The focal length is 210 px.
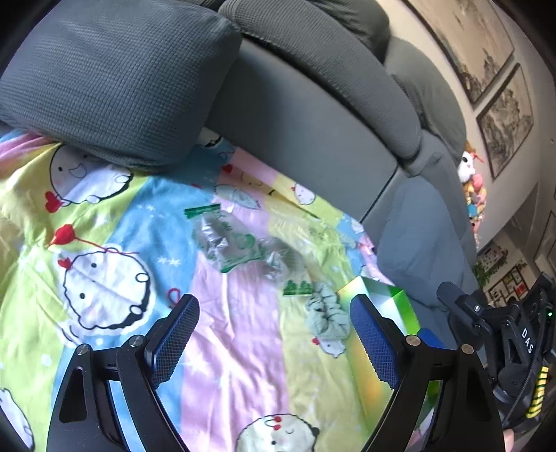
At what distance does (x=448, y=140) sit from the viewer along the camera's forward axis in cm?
56.2

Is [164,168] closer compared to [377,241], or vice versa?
[164,168]

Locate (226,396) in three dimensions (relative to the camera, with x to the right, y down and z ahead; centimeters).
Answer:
(-4.7, 15.1, 15.9)

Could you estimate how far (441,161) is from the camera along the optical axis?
1.823 ft

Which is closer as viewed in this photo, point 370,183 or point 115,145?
point 115,145

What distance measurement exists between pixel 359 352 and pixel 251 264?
0.211 meters

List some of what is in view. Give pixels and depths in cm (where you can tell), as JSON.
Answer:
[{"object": "grey sofa seat", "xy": [305, 115], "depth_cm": 46.8}, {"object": "cartoon-print blanket", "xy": [239, 348], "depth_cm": 20.6}, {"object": "pale green scrunchie", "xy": [326, 313], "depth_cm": 29.2}, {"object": "loose grey cushion", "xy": [114, 80]}]

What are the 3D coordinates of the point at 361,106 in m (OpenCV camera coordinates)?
(0.224, -0.341, 0.452)

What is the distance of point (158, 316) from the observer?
0.176 meters

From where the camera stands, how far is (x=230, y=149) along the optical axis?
0.458 metres

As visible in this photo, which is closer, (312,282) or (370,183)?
(312,282)

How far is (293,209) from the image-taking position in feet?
1.758

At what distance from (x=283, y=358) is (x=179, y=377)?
0.403ft

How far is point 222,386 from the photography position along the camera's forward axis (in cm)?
16.6

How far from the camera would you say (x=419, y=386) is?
0.043m

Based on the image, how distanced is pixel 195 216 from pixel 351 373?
1.029 ft

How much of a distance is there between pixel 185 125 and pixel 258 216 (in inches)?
8.31

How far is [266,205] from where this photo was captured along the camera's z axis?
0.474 m
